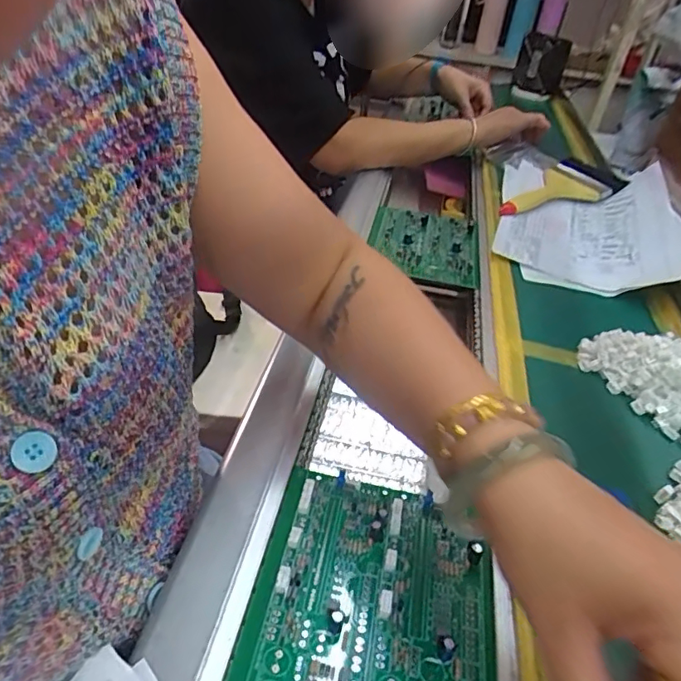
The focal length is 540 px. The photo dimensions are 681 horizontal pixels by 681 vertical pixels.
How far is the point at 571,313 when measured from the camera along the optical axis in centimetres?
56.0

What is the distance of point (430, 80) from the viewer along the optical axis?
3.629 feet

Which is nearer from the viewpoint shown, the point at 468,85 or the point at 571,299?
the point at 571,299

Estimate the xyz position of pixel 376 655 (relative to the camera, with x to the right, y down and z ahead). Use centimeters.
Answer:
(1.9, 16.9, 28.5)

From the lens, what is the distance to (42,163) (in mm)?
219

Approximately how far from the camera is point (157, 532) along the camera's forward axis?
321 mm

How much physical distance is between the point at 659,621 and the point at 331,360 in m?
0.23

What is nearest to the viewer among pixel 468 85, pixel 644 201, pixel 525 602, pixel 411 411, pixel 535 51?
pixel 525 602

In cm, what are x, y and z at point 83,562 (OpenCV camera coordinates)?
(-13.0, 11.3, 26.6)

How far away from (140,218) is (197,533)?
0.616ft

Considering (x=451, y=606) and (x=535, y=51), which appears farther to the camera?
(x=535, y=51)

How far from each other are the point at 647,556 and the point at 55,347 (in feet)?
0.79

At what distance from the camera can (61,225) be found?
0.23m

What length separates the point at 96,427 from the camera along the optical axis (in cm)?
23.9

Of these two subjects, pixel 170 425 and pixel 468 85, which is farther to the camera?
pixel 468 85

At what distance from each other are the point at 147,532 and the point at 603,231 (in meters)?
0.68

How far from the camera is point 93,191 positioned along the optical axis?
234 millimetres

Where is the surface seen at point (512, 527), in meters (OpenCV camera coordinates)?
(0.069, 0.076, 0.217)

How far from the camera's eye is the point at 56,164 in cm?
22.3

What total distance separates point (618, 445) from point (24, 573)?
42.2 cm

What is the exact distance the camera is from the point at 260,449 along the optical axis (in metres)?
0.38

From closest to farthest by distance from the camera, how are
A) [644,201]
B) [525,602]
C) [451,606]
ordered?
[525,602]
[451,606]
[644,201]

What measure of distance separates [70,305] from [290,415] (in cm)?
21.0
